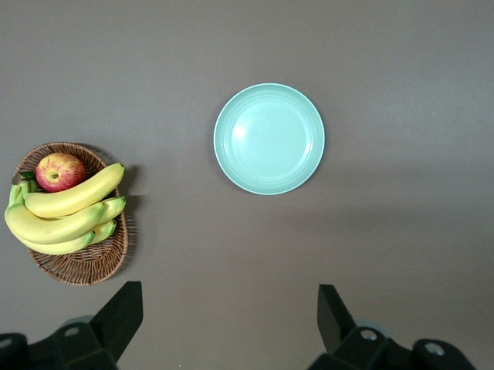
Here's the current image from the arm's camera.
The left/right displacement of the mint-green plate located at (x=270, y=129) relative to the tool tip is 5 centimetres right.
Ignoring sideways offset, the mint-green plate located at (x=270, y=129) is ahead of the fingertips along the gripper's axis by 40 centimetres.
